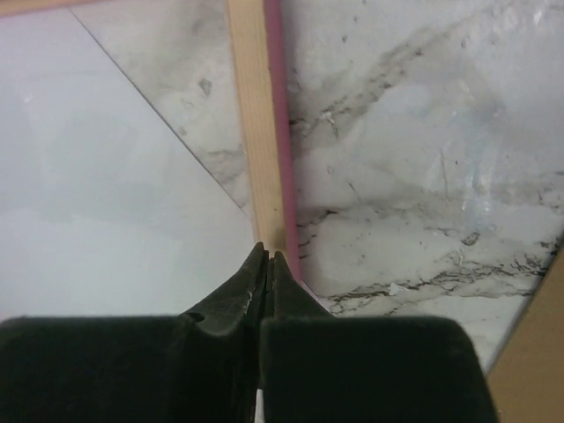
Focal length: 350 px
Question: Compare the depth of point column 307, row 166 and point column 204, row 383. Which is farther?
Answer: point column 307, row 166

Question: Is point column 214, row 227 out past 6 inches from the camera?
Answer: yes

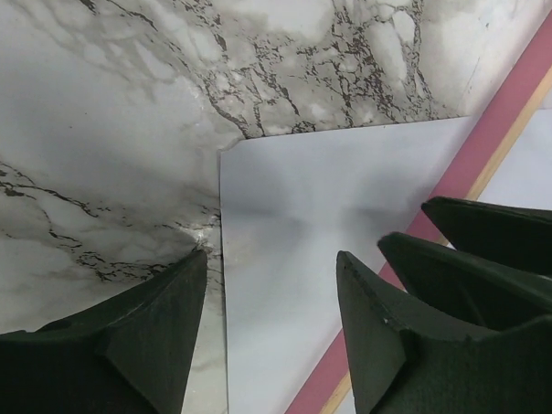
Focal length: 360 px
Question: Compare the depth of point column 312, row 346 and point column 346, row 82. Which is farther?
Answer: point column 312, row 346

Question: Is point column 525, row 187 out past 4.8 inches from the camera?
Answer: yes

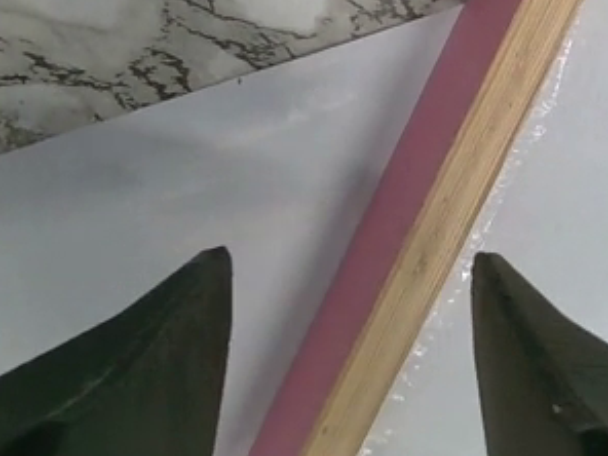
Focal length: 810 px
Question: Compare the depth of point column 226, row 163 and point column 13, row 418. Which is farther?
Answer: point column 226, row 163

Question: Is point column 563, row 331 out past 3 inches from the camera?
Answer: yes

